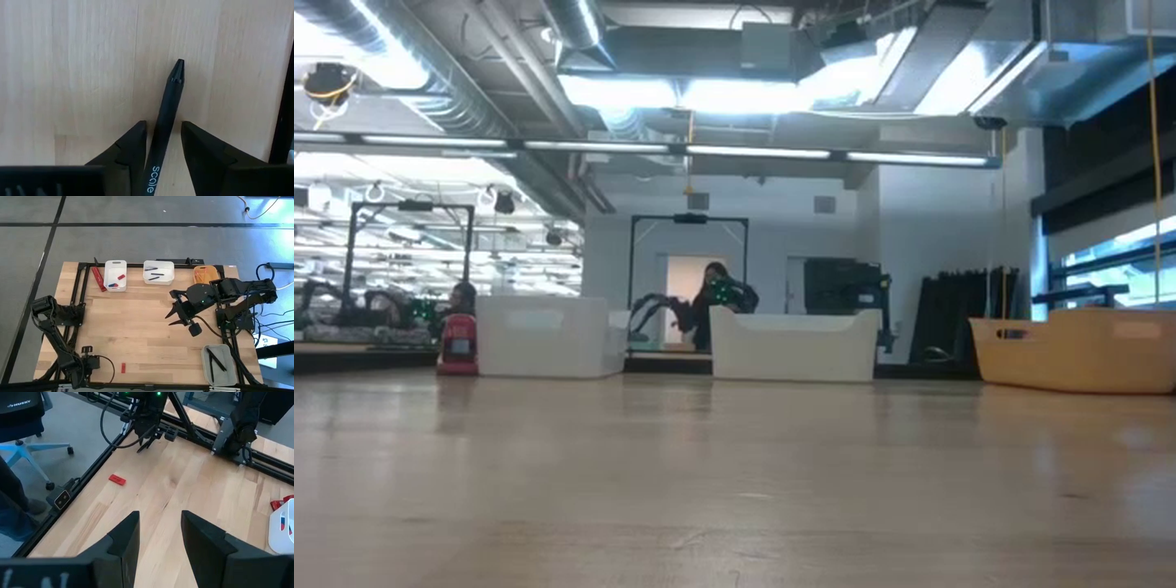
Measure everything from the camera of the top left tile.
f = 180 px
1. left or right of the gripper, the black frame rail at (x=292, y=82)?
right
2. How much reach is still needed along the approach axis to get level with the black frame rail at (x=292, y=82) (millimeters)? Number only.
6
